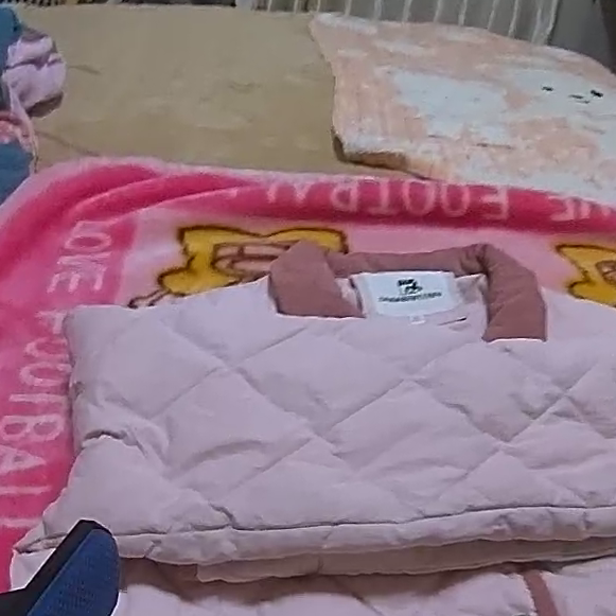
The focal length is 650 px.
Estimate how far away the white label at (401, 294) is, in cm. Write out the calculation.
Actual span ≈ 8.6 cm
Endpoints: (359, 294), (458, 294)
Apparent span = 458 - 359 = 99 px
Distance from the camera = focal length * actual span / apparent span = 650 * 8.6 / 99 = 56.5 cm
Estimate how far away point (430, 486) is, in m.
0.345
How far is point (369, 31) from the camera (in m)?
1.452
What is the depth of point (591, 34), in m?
2.732
